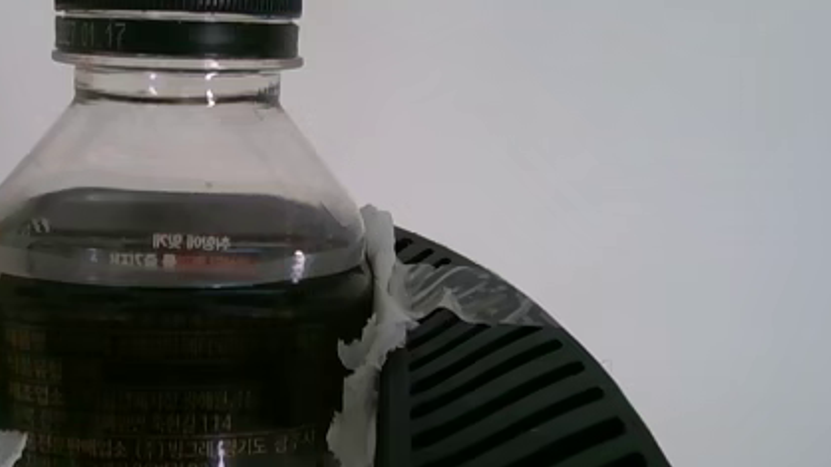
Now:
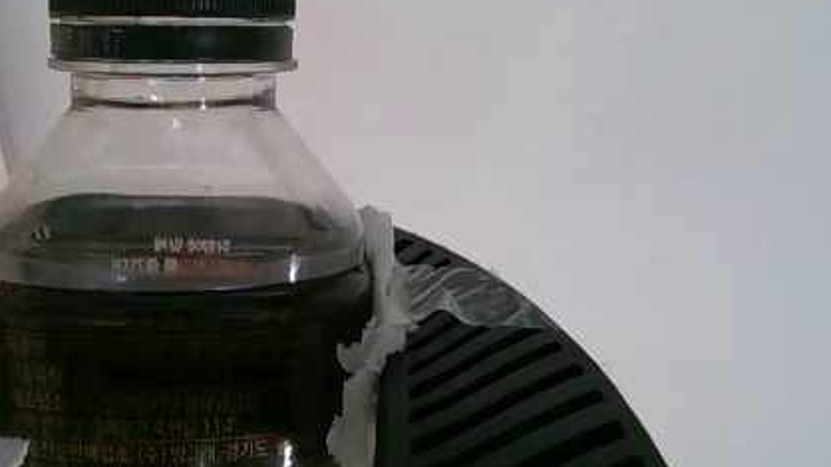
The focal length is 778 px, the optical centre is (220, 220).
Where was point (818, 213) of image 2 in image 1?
[745, 105]
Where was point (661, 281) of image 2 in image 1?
[602, 199]
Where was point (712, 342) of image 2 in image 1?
[667, 254]
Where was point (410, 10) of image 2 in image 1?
out of view
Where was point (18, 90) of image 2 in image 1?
out of view
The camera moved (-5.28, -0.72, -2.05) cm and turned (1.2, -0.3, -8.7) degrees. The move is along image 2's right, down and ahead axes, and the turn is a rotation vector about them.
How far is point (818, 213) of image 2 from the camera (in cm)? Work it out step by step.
Same point in image 1: (745, 105)
Lens distortion: small
With the camera's turn undone = (745, 105) rotated by (-1.2, 0.3, 8.7) degrees = (760, 202)
Disparity in x = 760 - 818 = -58 px
Pixels from centre = 760 - 220 = 540 px
Depth = (focal length * move right - pixels from centre * move ahead) / disparity = (778 * (-5.28) - 540 * (-2.05)) / (-58) = (-4107.84 - (-1107)) / (-58) = -3000.84 / (-58) = 51.7 cm
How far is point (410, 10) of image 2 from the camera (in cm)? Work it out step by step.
Same point in image 1: out of view, so can't triangulate
Depth ≈ 47.6 cm
